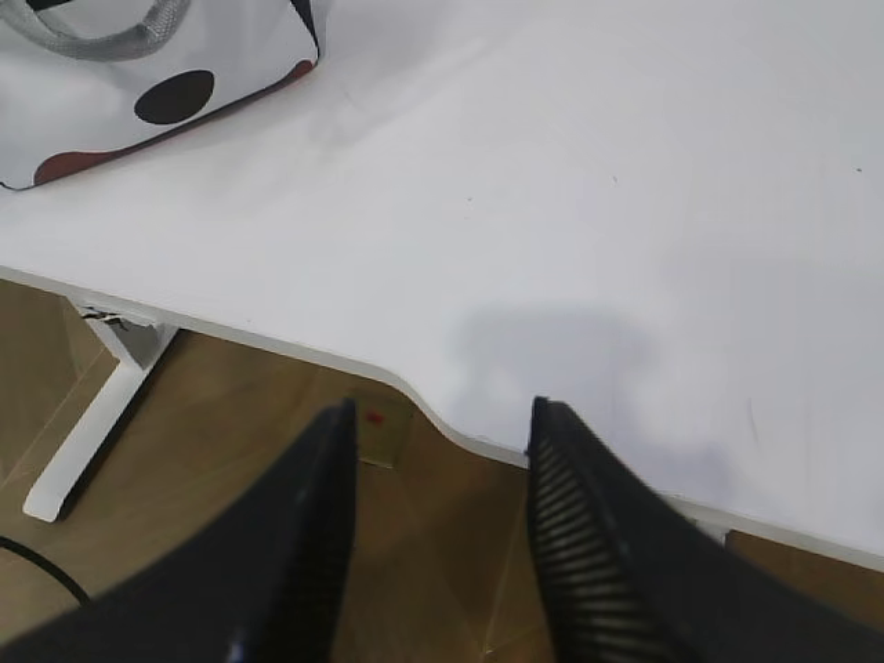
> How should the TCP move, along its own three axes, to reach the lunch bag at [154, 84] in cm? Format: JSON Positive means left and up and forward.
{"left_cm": 17.1, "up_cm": 2.3, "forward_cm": 35.0}
